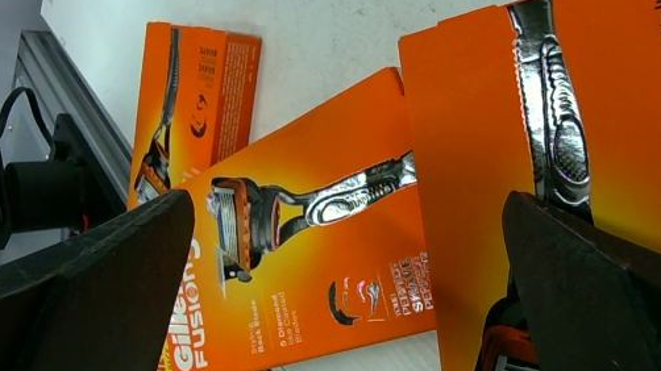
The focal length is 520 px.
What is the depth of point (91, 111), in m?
0.501
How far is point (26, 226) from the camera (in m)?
0.442
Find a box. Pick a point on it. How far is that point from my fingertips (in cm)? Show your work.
Where the fingertips would meet: at (338, 193), depth ≈ 14.9 cm
Box: at (306, 269), depth ≈ 22.3 cm
Ahead = object depth - fingertip depth = 22.3 - 14.9 = 7.4 cm
Right of the fingertips ≈ -1.5 cm
Down from the fingertips ≈ 4.2 cm
Straight-line distance = sqrt(ahead^2 + right^2 + down^2) = sqrt(7.4^2 + (-1.5)^2 + 4.2^2) = 8.6 cm
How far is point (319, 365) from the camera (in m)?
0.265
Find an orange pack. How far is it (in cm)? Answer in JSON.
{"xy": [607, 96], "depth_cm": 13.6}
